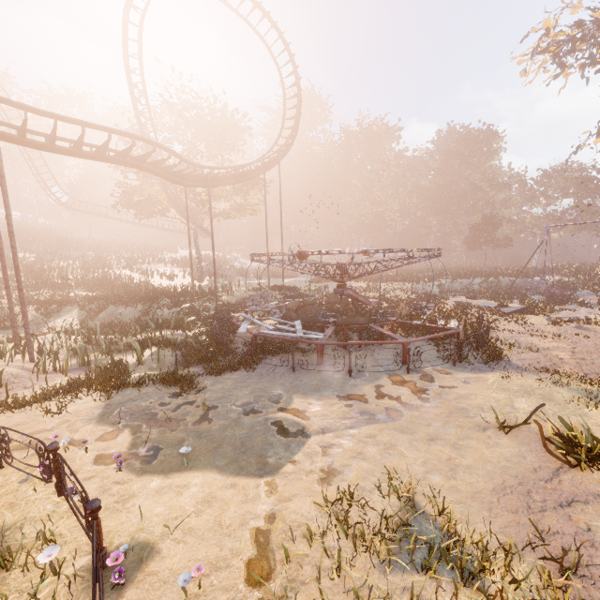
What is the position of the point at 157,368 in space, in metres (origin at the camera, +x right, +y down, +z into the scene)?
(-5.75, 2.77, 12.06)

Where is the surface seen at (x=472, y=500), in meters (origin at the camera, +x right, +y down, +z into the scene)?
(2.80, 3.26, 4.89)

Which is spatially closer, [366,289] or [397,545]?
[397,545]

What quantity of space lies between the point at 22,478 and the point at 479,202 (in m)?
73.1

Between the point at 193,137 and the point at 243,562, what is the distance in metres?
33.9

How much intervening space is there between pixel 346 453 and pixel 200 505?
2881mm

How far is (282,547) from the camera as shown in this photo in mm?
4203

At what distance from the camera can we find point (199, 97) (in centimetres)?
3006

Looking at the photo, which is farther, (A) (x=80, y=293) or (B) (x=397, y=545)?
(A) (x=80, y=293)

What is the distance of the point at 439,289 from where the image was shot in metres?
30.5

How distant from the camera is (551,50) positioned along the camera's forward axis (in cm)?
2609

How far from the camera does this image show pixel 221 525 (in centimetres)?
458

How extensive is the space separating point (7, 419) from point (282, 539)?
8257 millimetres

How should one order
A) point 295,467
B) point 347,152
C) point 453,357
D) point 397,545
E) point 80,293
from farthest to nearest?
point 347,152 → point 80,293 → point 453,357 → point 295,467 → point 397,545

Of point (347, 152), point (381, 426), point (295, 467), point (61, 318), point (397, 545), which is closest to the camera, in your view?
point (397, 545)

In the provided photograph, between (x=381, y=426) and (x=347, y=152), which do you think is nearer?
(x=381, y=426)

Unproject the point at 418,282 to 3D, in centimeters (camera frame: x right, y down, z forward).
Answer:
(1217, -178, 3080)

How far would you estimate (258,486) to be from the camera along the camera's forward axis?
5.38 m

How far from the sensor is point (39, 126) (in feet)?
176

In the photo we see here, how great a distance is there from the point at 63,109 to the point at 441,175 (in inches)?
3558

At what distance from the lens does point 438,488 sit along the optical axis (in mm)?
5172

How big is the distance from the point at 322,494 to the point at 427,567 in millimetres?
1784

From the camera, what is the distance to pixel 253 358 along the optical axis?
11328mm
